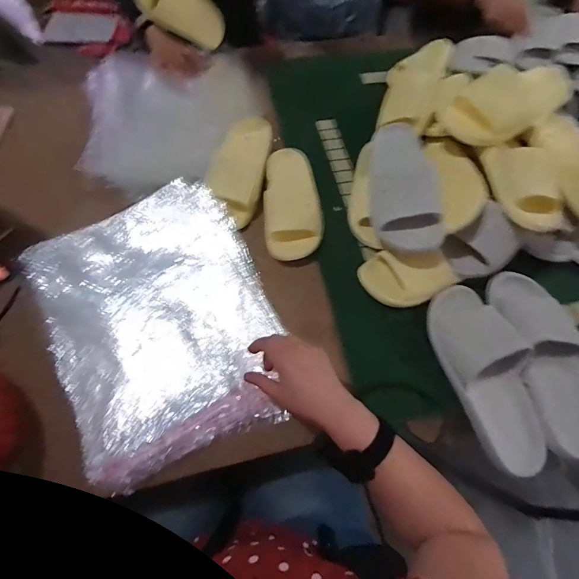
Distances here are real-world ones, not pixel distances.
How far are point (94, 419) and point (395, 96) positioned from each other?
793mm

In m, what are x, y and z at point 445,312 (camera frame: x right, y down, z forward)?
(0.260, 0.038, 0.567)

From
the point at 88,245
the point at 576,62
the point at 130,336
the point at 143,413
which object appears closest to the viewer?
the point at 143,413

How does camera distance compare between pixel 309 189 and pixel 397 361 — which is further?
pixel 309 189

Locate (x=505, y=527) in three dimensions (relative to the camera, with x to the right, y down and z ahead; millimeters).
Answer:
(685, 755, 1084)

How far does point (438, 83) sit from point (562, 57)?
0.56 meters

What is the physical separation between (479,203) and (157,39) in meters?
0.84

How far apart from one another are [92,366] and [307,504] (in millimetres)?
418

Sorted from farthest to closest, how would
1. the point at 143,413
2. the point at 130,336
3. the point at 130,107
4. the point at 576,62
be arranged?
the point at 576,62 → the point at 130,107 → the point at 130,336 → the point at 143,413

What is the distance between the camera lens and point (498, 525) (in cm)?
108.5

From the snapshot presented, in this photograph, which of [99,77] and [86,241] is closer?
[86,241]

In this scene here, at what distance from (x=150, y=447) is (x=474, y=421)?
1.538 ft

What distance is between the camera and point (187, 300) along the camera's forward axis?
569 mm

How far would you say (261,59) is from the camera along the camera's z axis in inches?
34.79

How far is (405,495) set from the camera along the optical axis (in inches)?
14.17

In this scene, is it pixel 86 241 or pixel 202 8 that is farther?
pixel 202 8

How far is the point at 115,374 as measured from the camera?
1.671 ft

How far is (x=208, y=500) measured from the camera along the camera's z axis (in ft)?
1.98

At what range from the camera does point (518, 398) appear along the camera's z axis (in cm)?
51.7

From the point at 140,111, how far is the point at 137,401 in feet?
1.98

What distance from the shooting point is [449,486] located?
38.8 cm

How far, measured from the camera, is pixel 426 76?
0.69 metres

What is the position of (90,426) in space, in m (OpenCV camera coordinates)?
(-0.276, 0.190, 0.473)
